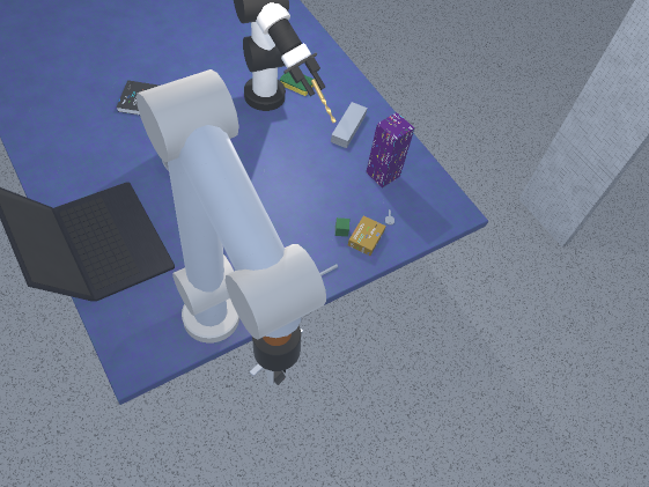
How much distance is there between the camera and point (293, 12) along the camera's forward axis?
7.154ft

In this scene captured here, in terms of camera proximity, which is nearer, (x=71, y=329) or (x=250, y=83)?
(x=250, y=83)

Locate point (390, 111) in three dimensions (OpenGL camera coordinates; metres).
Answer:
(0.210, 0.419, -1.951)

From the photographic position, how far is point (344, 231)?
164.6 centimetres

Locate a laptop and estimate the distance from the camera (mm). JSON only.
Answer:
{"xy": [82, 242], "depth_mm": 1564}

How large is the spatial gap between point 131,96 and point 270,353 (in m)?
1.182

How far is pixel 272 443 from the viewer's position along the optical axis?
7.400ft

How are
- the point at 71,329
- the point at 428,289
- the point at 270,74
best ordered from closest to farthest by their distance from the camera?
the point at 270,74 → the point at 71,329 → the point at 428,289

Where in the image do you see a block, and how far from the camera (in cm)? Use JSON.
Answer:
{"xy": [348, 125], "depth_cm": 185.5}

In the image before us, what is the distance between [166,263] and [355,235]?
0.497 m

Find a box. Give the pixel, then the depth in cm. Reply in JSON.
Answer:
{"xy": [389, 149], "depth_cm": 165.0}

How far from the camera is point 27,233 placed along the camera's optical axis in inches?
56.52

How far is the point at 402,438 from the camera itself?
2308mm

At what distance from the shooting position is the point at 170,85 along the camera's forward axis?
875 millimetres

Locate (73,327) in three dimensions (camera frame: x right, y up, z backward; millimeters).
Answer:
(-998, -337, -2442)

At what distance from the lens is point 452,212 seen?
1747 mm

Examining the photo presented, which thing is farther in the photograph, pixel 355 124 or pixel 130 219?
pixel 355 124

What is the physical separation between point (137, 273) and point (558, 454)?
175.9 cm

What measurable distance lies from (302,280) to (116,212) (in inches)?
36.74

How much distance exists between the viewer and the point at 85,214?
5.291 ft
